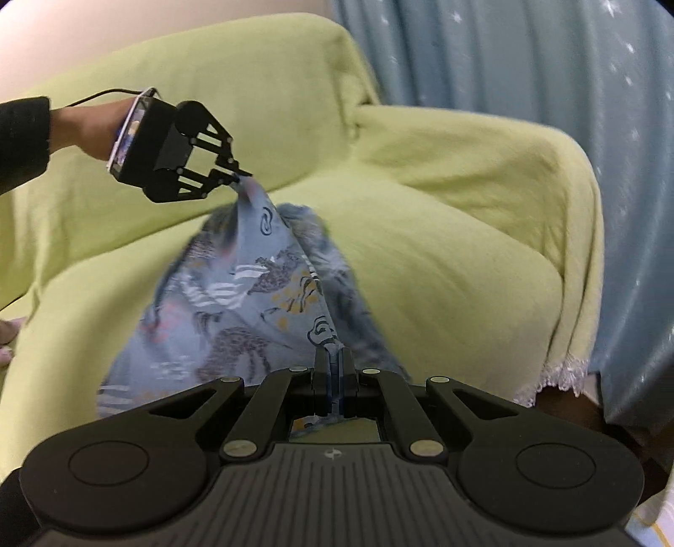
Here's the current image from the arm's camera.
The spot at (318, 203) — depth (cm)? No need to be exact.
It's roughly 59 centimetres from the lens.
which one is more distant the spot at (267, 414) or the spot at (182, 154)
The spot at (182, 154) is further away.
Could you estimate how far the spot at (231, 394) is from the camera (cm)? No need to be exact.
About 8 centimetres from the camera.
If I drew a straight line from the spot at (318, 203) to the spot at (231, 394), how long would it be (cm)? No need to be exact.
Roughly 54 centimetres.
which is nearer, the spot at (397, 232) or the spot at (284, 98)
The spot at (397, 232) is closer.
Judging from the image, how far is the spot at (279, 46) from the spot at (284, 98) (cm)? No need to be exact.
Straight line: 13 centimetres.
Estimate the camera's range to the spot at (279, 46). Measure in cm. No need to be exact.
It's roughly 55 centimetres from the lens.
